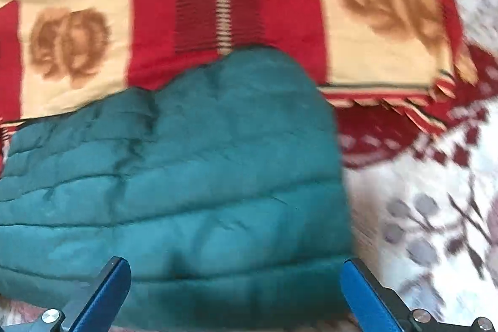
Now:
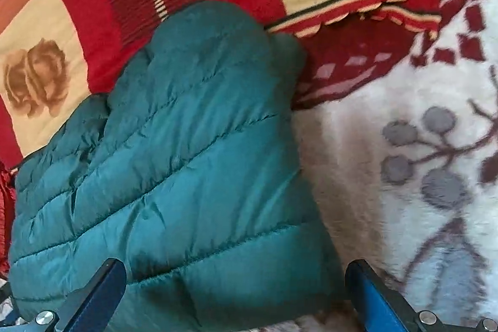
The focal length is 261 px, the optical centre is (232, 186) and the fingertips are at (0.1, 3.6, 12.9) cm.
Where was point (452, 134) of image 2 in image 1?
[432, 217]
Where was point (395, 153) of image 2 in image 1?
[392, 221]
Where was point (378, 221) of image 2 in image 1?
[376, 264]
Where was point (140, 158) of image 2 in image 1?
[220, 174]
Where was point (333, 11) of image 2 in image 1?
[365, 94]
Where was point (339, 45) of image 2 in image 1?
[359, 123]
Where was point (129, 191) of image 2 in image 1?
[202, 200]
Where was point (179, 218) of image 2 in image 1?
[261, 235]
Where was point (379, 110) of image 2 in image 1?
[385, 187]
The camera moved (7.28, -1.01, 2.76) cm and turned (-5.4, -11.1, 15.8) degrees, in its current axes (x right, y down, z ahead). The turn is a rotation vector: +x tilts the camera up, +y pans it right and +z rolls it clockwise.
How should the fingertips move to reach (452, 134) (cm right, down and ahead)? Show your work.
Same point in image 1: (432, 217)
Lens distortion: too large to triangulate
Depth ≈ 11.5 cm
Right of the camera ≈ 13.5 cm
Down from the camera ≈ -3.2 cm
Offset = (right, down, depth) - fingertips = (13.5, -3.2, 11.5) - (0.1, 3.6, 12.9) = (13.4, -6.8, -1.4) cm
Between the fingers? no
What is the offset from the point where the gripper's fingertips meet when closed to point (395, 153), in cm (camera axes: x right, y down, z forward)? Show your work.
Same point in image 1: (392, 221)
Lens distortion: too large to triangulate
Depth ≈ 13.1 cm
Right of the camera ≈ 9.6 cm
Down from the camera ≈ -2.0 cm
Offset = (right, down, depth) - fingertips = (9.6, -2.0, 13.1) - (0.1, 3.6, 12.9) = (9.5, -5.6, 0.2) cm
Between the fingers? no
